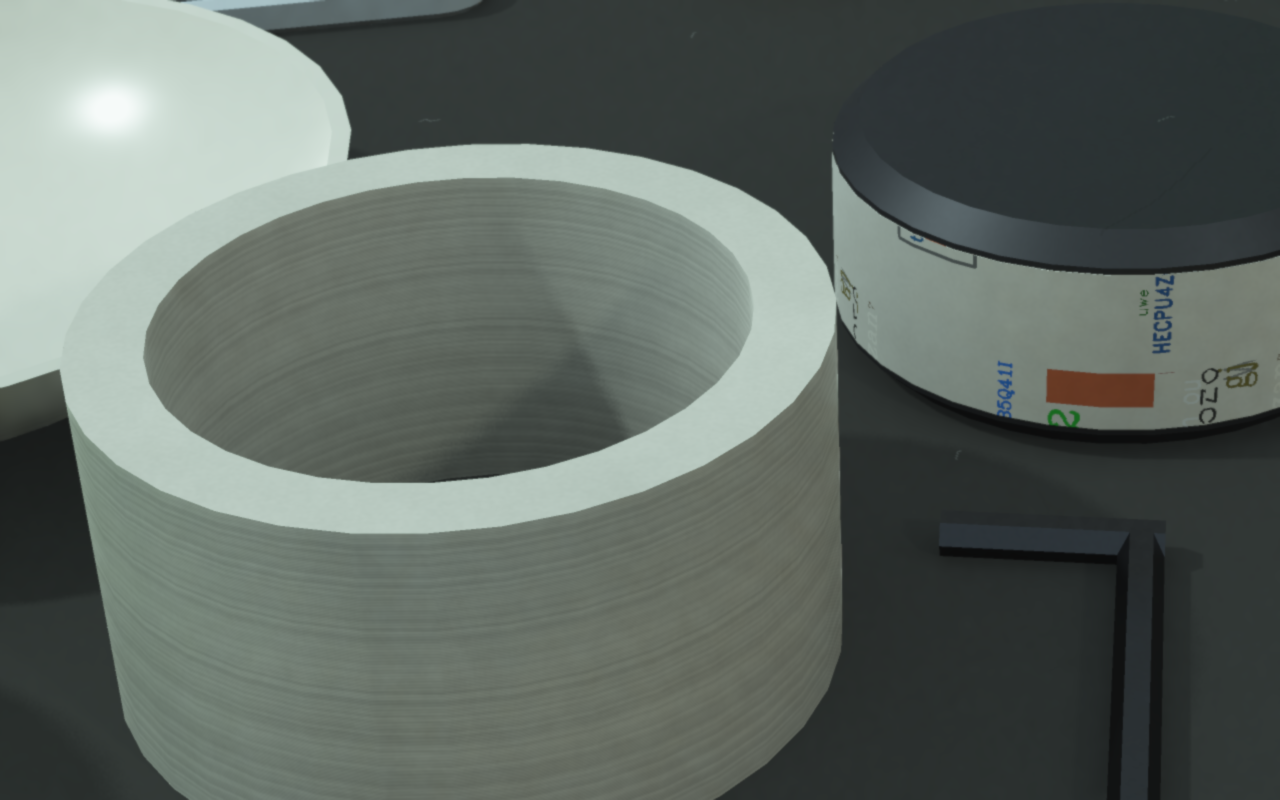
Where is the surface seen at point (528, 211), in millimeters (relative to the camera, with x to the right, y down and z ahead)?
(-15, -26, 389)

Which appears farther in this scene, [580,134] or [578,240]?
[580,134]

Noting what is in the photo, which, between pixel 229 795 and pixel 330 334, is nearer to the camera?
pixel 229 795

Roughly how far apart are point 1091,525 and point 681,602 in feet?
0.255

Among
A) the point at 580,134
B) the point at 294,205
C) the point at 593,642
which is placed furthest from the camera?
the point at 580,134

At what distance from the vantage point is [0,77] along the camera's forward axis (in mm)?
499

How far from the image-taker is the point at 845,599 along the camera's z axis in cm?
38.2

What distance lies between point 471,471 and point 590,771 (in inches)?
3.38

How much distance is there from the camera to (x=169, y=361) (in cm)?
36.7

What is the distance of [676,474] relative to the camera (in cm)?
32.2

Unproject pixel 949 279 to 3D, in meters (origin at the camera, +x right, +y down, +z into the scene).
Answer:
(0.044, -0.017, 0.404)

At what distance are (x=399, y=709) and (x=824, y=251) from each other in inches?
6.32

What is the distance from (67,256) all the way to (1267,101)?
0.194 metres

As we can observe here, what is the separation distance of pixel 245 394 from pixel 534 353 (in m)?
0.042

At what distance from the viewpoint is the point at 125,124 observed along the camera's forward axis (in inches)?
19.28

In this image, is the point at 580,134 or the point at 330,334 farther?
the point at 580,134

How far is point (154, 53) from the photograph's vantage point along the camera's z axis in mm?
492

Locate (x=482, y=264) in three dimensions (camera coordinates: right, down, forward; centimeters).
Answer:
(-2.2, -1.9, 39.5)

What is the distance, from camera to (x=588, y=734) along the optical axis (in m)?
0.332

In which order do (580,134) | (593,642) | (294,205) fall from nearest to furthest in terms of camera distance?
1. (593,642)
2. (294,205)
3. (580,134)

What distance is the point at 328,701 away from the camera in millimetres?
329

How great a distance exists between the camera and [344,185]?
38.8 centimetres

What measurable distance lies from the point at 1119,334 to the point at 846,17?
0.163 m
